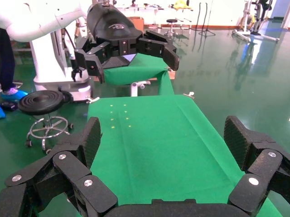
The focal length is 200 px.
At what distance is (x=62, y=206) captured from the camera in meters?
1.137

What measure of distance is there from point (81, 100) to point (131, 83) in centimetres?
70.4

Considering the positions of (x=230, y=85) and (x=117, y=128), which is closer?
(x=117, y=128)

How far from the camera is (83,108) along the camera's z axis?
1997 mm

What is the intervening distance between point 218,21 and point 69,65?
409.4 centimetres

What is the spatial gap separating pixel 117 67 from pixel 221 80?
1620mm

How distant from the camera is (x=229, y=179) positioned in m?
0.643

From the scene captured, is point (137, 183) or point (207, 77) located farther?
point (207, 77)

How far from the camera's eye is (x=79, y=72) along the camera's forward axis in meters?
1.954

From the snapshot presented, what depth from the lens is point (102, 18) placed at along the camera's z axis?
1.090 ft

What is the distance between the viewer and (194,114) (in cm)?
97.5

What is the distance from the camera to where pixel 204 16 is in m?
4.699

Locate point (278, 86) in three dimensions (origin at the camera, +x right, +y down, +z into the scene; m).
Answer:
(1.719, -0.283, 2.482)

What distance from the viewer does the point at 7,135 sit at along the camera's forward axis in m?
1.705

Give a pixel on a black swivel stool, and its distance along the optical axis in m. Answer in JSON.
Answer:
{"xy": [46, 103], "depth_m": 1.453}

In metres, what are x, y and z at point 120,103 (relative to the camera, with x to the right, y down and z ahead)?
(-0.134, -0.026, 1.085)

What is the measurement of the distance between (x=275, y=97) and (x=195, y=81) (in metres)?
0.955

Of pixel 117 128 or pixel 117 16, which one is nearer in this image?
pixel 117 16
